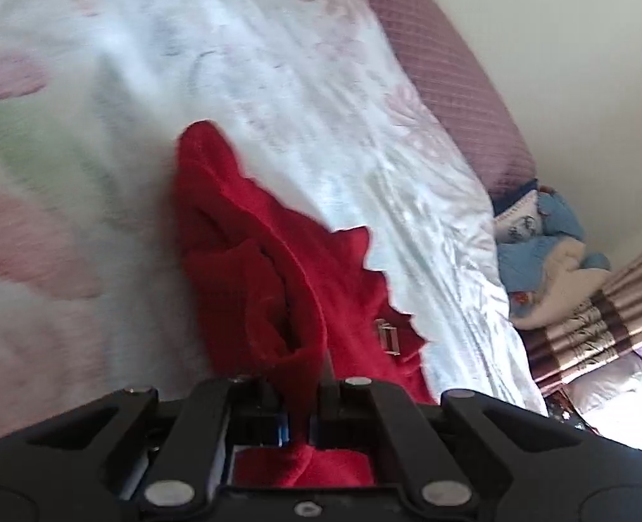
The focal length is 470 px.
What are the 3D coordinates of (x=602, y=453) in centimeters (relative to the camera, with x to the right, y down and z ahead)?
(4.7, 3.3, 6.4)

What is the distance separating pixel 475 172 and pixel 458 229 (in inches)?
20.51

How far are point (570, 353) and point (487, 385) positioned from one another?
1259 millimetres

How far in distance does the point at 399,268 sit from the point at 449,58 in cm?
163.5

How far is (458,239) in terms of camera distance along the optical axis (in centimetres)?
162.2

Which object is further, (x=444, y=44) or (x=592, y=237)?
(x=592, y=237)

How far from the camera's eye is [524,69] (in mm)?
2061

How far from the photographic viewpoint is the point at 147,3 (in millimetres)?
370

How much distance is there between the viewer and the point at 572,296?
1.954 meters

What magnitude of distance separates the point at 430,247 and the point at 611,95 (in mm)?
1871

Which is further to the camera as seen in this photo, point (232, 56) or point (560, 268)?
point (560, 268)

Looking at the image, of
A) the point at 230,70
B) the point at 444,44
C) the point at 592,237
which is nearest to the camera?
the point at 230,70

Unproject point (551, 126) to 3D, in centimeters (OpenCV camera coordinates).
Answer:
(121.2, -69.1, 217.6)

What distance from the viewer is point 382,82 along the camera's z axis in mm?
1575

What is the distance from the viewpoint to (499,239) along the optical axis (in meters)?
2.061

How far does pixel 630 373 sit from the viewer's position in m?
1.648

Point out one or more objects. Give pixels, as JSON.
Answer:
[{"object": "sweater", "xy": [245, 261]}]

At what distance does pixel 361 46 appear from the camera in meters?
1.505
